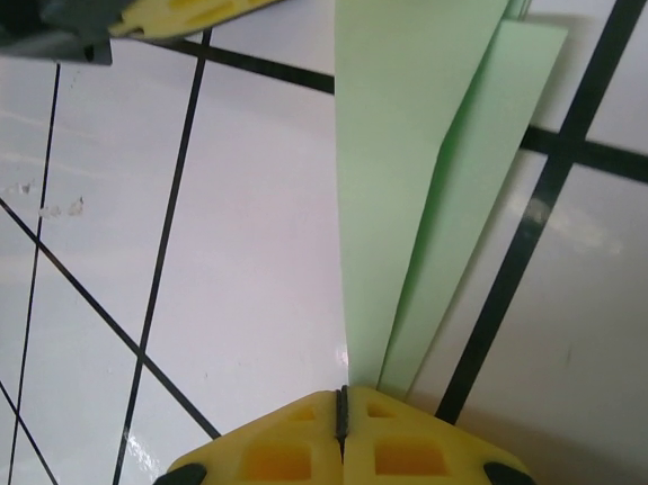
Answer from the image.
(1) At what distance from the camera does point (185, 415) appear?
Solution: approximately 0.137m
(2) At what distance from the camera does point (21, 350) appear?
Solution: approximately 0.230m
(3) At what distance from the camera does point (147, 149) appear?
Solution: approximately 0.147m
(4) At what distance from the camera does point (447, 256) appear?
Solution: approximately 0.080m
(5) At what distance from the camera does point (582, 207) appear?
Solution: approximately 0.068m
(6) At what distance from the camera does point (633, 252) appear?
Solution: approximately 0.064m
